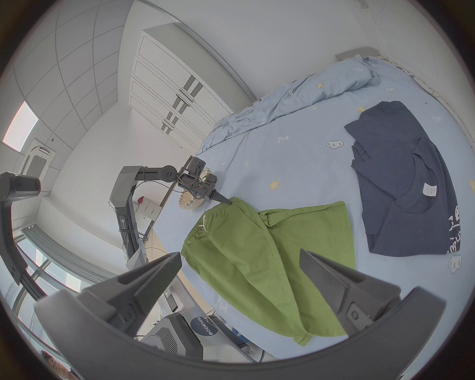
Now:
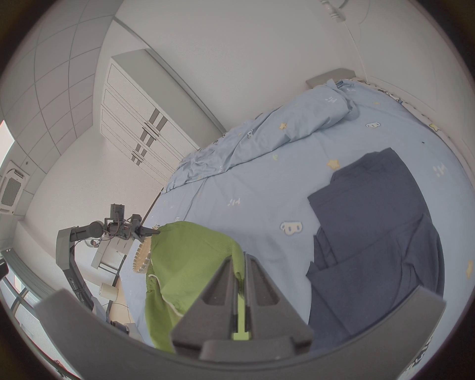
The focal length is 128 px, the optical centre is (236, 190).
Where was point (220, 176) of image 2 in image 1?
[263, 126]
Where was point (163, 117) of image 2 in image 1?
[199, 83]
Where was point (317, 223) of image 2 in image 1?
[353, 139]
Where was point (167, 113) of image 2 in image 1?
[203, 80]
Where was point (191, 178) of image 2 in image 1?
[231, 134]
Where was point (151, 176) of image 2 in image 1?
[181, 144]
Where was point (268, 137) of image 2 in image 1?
[307, 94]
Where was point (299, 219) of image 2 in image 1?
[339, 139]
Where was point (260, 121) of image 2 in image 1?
[298, 83]
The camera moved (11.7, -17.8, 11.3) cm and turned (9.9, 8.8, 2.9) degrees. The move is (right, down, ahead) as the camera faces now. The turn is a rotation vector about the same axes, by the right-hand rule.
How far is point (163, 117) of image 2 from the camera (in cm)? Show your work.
Match in image 1: (199, 83)
Lens distortion: too large to triangulate
Depth by eye ≈ 111.7 cm
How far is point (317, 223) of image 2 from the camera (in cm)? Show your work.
Match in image 1: (353, 139)
Lens distortion: too large to triangulate
Depth by eye ≈ 24.1 cm
